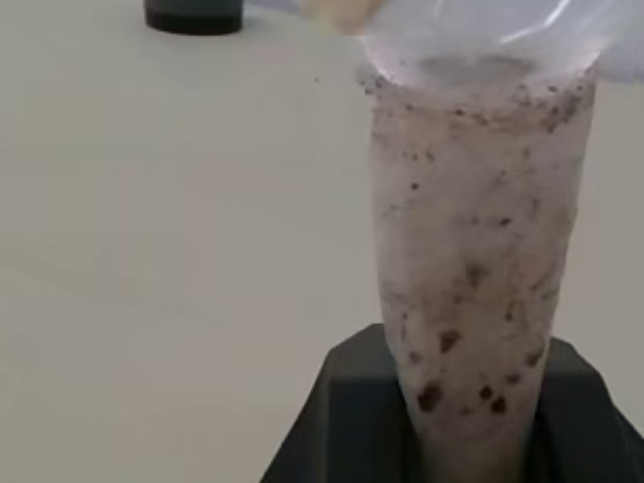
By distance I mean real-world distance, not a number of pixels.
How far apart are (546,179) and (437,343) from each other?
0.60 inches

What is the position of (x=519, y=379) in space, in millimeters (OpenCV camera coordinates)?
(16, 11, 66)

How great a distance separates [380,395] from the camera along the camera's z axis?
0.234 feet

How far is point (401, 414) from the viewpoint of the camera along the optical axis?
0.07 meters

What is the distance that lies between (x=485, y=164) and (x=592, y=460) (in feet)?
0.09

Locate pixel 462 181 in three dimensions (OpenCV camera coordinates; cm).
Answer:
(1.0, -0.4, 6.1)

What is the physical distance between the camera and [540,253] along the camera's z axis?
0.06 metres

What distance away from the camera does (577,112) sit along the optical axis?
0.06 metres

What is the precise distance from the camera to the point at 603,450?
0.07 metres

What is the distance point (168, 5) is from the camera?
553 mm

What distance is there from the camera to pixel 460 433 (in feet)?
0.22

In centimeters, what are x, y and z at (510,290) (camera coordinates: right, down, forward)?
(1.5, 0.4, 6.3)

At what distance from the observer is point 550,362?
0.252 ft

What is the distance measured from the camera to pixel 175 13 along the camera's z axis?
556 millimetres
